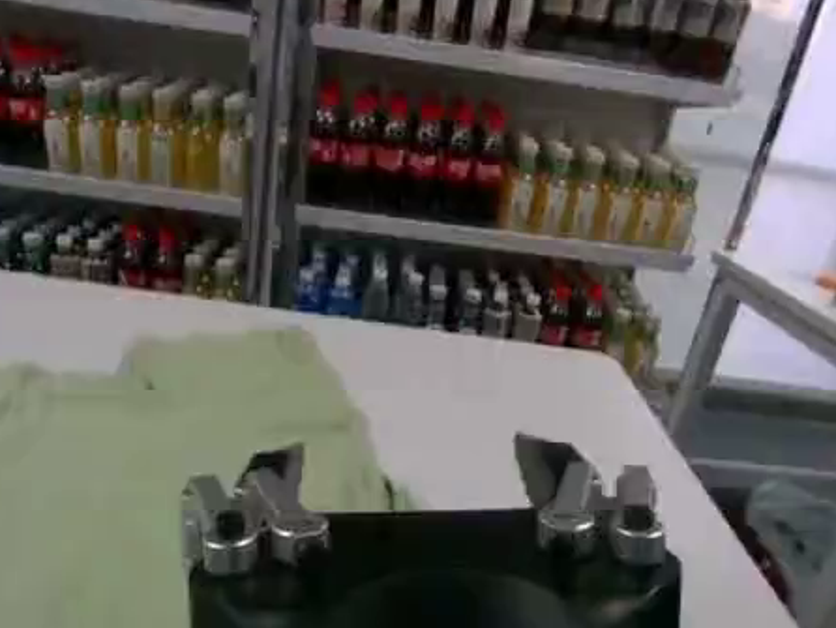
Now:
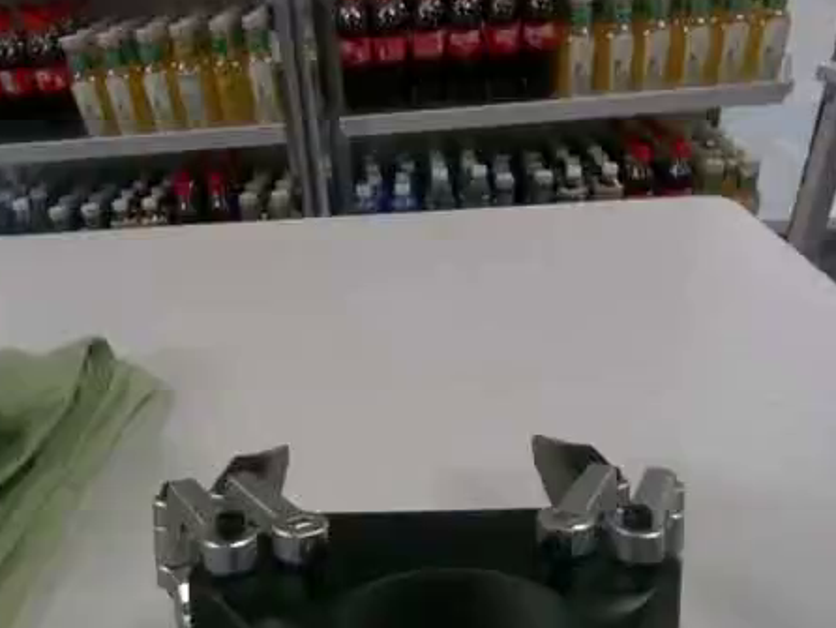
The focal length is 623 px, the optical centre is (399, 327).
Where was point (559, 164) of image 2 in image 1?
[489, 286]
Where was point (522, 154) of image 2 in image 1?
[457, 271]
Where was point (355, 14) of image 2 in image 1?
[328, 118]
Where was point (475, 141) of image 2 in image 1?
[417, 251]
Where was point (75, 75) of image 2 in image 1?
[50, 112]
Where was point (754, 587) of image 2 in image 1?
out of view
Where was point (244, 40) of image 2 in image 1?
[222, 117]
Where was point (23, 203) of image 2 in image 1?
out of view
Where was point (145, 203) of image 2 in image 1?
[90, 243]
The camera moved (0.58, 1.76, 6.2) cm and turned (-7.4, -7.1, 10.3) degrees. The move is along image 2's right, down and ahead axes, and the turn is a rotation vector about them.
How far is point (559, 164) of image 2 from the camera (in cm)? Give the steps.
Same point in image 1: (489, 286)
Lens distortion: small
Without the rotation = (489, 286) rotated by (7.4, 7.1, -10.3) degrees = (555, 179)
Disparity in y = 179 - 164 = 15 px
Pixels from centre = 179 - 327 = -148 px
Depth = (focal length · move down - pixels from centre · move ahead) / disparity = (623 · 1.76 - (-148) · 6.2) / 15 = (1096.48 - (-917.6)) / 15 = 2014.08 / 15 = 134.3 cm
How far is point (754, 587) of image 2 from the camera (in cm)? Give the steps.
Same point in image 1: out of view, so can't triangulate
Depth ≈ 24.0 cm
